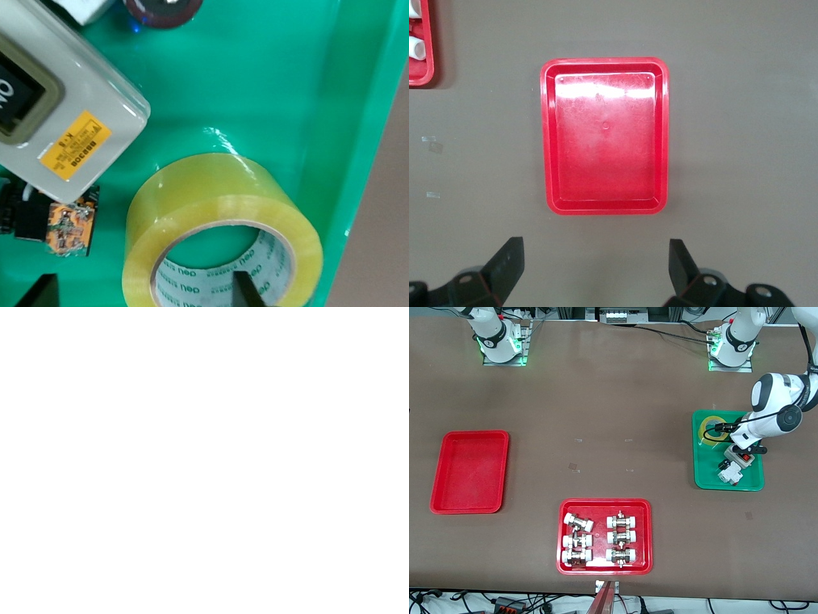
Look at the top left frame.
Q1. In the wrist camera image, what side-to-side and up-down translation aligns the tool tip with the tape at pixel column 220, row 207?
A: left: 0.037 m and up: 0.041 m B: right: 0.037 m and up: 0.041 m C: left: 0.037 m and down: 0.041 m D: right: 0.037 m and down: 0.041 m
A1. B

Q2. In the wrist camera image, what side-to-side and up-down translation aligns the tool tip with the grey switch box at pixel column 10, row 85?
A: left: 0.045 m and down: 0.094 m B: left: 0.045 m and up: 0.094 m C: right: 0.045 m and up: 0.094 m D: right: 0.045 m and down: 0.094 m
A2. B

Q3. Depth estimate for the tape at pixel column 220, row 207, please.
A: 0.151 m B: 0.232 m
A3. A

Q4. I want to know how far the grey switch box at pixel column 10, row 85 is from the camera.
A: 0.111 m B: 0.164 m
A4. A

